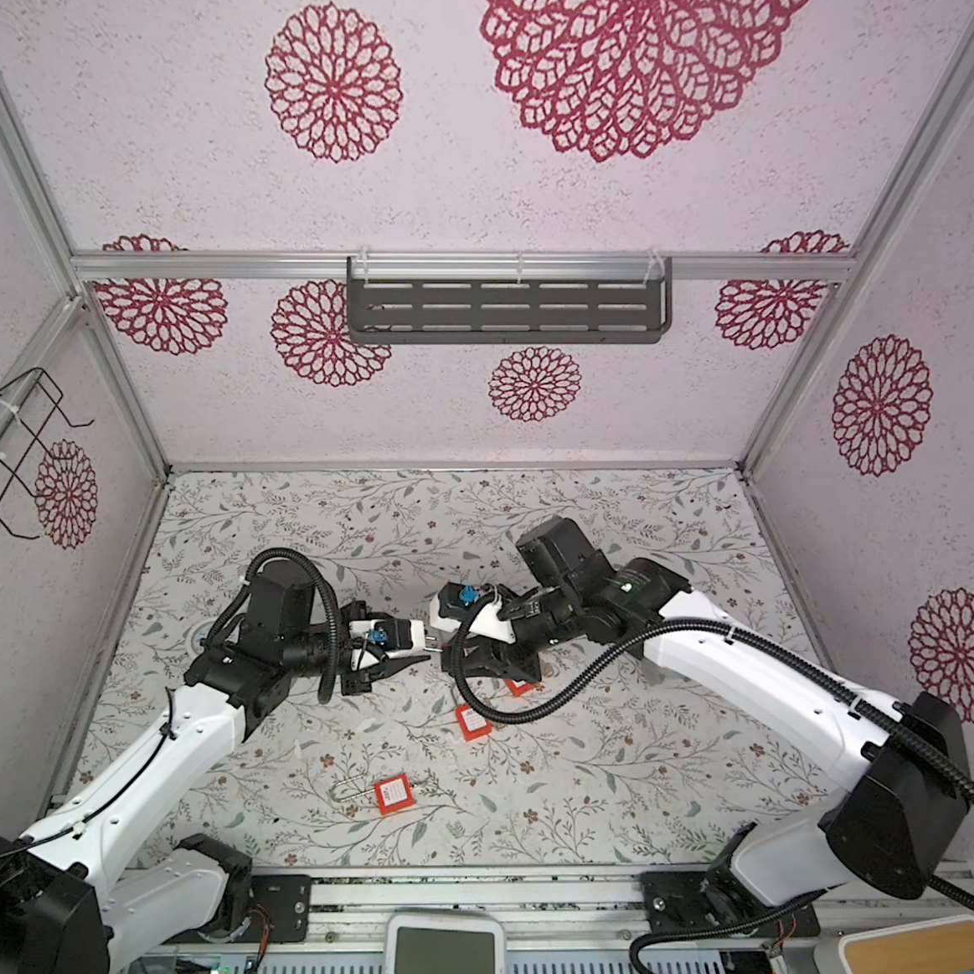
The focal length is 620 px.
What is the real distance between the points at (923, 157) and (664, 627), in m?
0.781
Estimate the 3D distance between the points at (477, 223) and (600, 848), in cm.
88.0
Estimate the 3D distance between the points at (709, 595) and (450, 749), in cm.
52.1
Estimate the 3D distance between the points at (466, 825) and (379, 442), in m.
0.716
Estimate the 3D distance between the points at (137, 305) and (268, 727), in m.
0.696
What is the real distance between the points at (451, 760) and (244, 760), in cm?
29.1
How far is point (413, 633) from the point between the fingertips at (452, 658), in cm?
12.5
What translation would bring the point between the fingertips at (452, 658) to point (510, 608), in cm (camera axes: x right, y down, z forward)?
5.6, -7.3, -9.8
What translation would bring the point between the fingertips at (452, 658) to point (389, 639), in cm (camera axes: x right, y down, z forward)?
-6.7, -4.5, -12.3
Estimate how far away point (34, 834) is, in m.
0.428
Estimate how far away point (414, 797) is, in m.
0.845
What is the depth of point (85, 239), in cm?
92.1
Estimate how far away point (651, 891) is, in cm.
76.5
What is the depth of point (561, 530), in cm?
60.9
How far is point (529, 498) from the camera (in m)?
1.192
